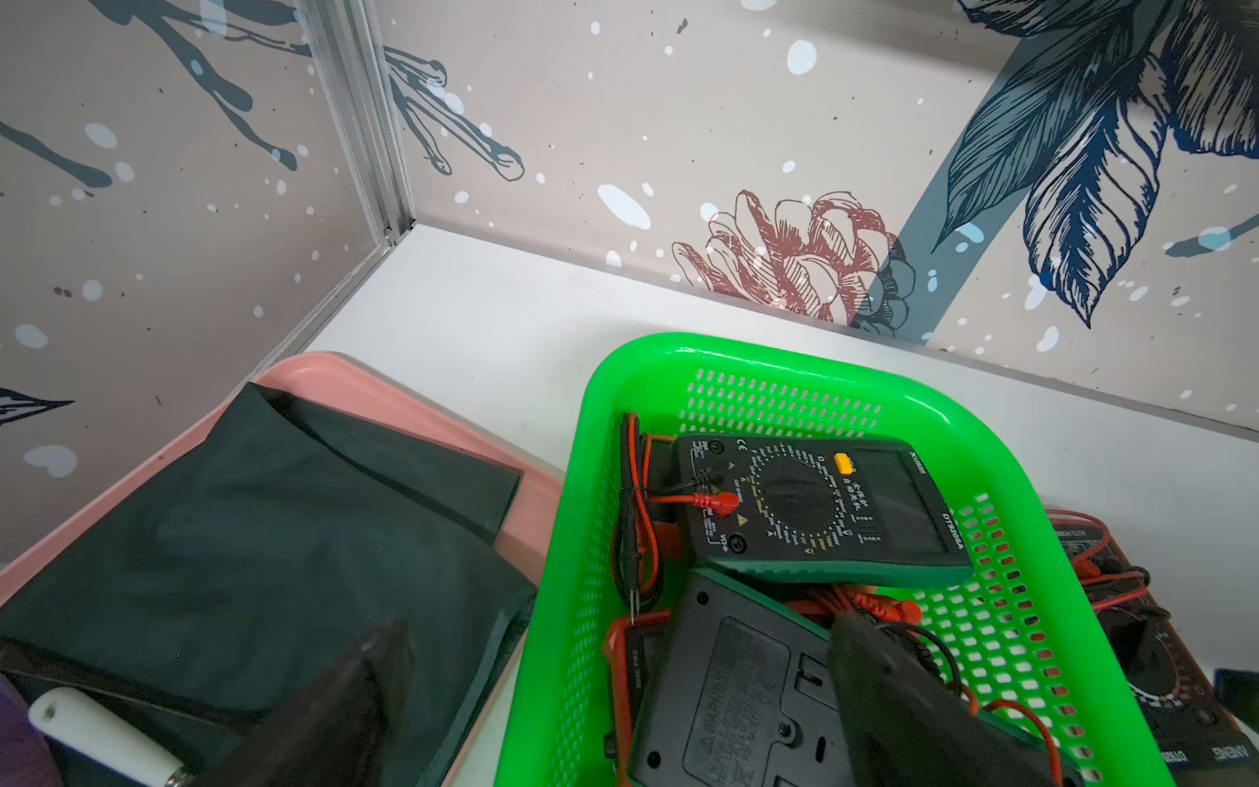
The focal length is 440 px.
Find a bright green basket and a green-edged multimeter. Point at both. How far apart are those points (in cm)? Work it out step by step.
Bright green basket: at (1020, 627), depth ≈ 23.3 cm
Green-edged multimeter: at (841, 515), depth ≈ 25.0 cm
Difference across the image ≈ 10.0 cm
Depth difference = 25.0 - 23.3 = 1.7 cm
Straight-line distance = √(difference across the image² + depth difference²) = √(10.0² + 1.7²) = 10.1 cm
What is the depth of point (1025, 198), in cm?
40.4
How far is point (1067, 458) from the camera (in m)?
0.406
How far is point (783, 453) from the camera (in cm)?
27.0
